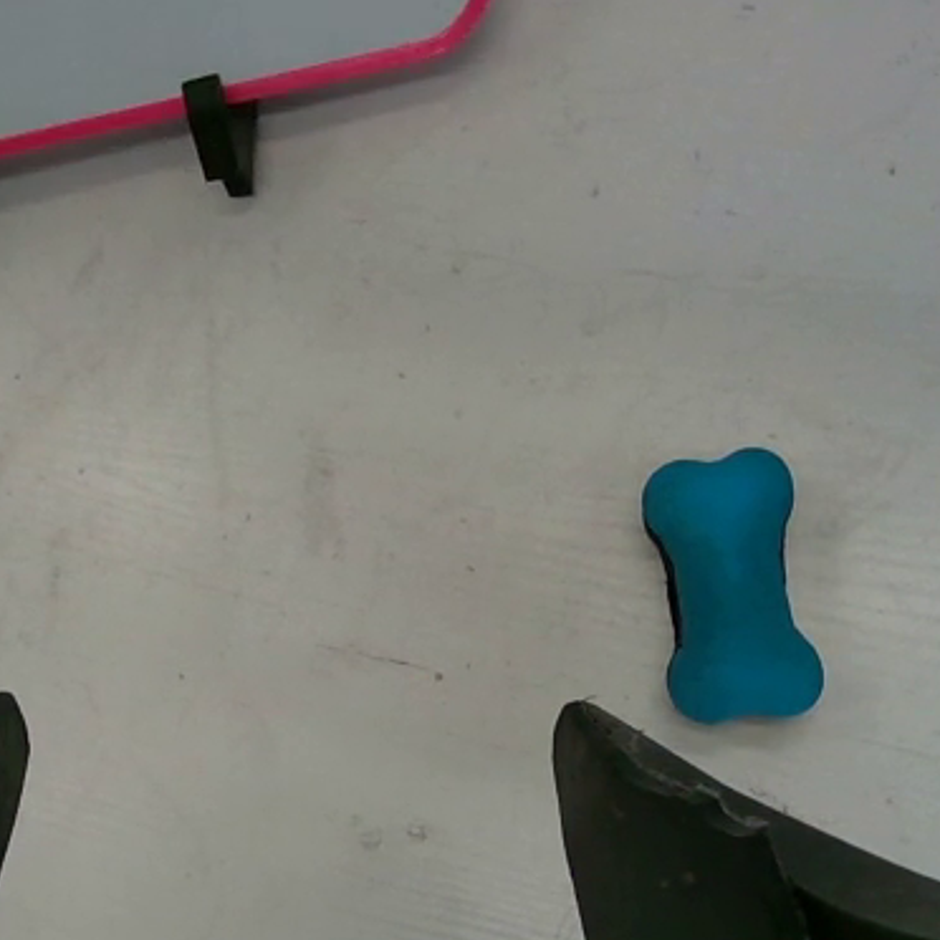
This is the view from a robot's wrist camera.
Find the blue bone-shaped eraser. Give the pixel, then the depth in centimeters. Answer 'None' if you can't see it. -> (729,590), 26.4 cm
